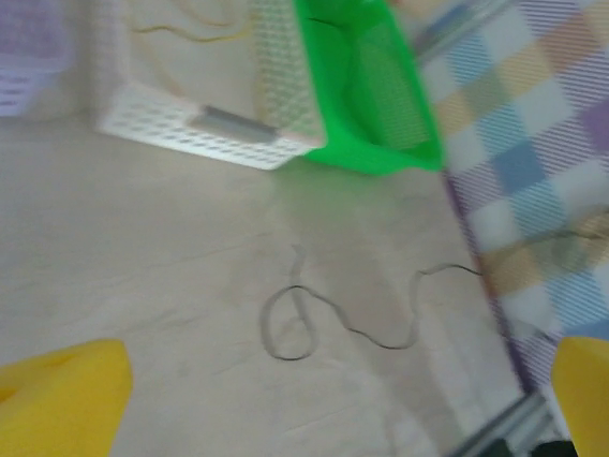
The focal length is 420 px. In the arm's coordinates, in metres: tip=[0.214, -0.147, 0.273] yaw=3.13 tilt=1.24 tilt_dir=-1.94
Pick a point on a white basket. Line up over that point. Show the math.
White basket: at (139, 111)
Going straight down, the gripper lands at: (21, 453)
Error right in the picture ≈ -0.019 m, ignoring height (the point only appears right of the landing spot because of the viewpoint)
Error up in the picture ≈ 0.230 m
Picture right, in the arm's axes = (cos(yaw), sin(yaw)) = (cos(3.13), sin(3.13)) = (-1.000, 0.012)
Picture up, in the arm's axes = (-sin(yaw), cos(yaw)) = (-0.012, -1.000)
Move = error right × picture right + error up × picture up = -0.019 × (-1.000, 0.012) + 0.230 × (-0.012, -1.000) = (0.016, -0.230) m
Goal = tip + move = (0.214, -0.147) + (0.016, -0.230) = (0.230, -0.377) m
Distance to move = √(0.016² + (-0.230)²) = 0.231 m
Lined up to begin with (within 0.02 m)? 0.231 ≥ 0.02, so no
